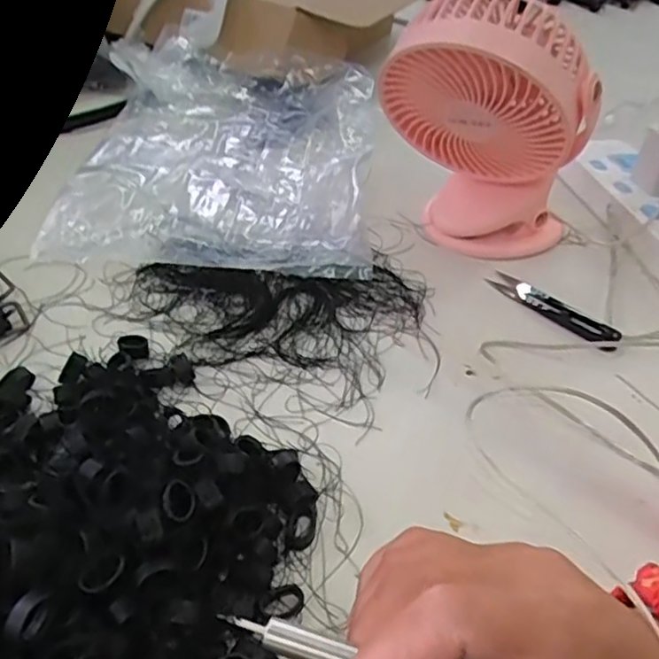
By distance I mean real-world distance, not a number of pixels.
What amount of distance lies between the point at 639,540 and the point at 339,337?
20.4 centimetres

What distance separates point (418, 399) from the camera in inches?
15.36

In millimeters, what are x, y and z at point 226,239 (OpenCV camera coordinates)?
(-76, -66, 480)

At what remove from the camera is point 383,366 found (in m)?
0.407

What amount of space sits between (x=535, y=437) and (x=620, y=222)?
0.234 m

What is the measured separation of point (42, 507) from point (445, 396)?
0.737ft

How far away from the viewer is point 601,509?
34.6 centimetres

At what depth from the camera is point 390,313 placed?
0.441m

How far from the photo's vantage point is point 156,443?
335mm

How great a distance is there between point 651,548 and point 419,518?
118 millimetres

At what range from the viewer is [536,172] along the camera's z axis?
0.467 m

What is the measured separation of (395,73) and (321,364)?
199 mm

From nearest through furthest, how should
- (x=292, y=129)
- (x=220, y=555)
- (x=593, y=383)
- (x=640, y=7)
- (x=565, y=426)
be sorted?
(x=220, y=555) < (x=565, y=426) < (x=593, y=383) < (x=292, y=129) < (x=640, y=7)

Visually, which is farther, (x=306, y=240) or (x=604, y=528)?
(x=306, y=240)

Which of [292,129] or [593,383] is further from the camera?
[292,129]

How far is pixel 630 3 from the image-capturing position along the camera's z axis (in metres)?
0.981

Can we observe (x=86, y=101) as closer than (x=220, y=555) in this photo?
No

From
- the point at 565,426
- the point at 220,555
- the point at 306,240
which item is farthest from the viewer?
the point at 306,240

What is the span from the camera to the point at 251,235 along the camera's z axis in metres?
0.477

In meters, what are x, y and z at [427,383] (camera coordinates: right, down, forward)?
(0.059, 0.032, 0.395)

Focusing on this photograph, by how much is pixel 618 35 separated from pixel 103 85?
0.803m

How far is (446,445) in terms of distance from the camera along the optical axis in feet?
1.218

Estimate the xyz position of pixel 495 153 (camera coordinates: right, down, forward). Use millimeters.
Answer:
(119, -126, 465)
